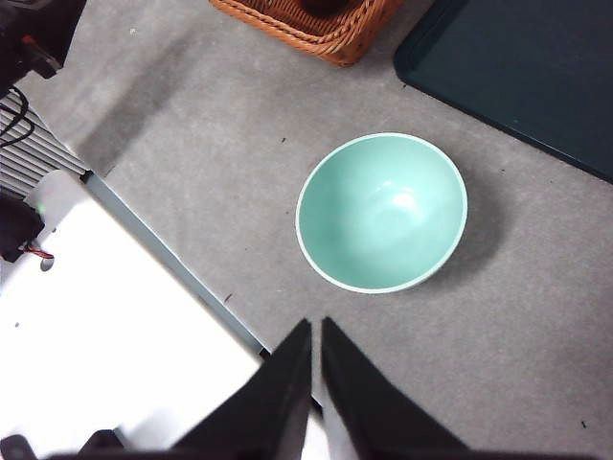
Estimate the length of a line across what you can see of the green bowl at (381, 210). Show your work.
Physical span ≈ 12.4 cm
Edges: (296, 213), (466, 213)
Span in the image = 466 − 296 = 170 px
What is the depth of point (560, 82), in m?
0.339
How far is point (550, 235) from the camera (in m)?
0.308
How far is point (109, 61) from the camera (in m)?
0.549
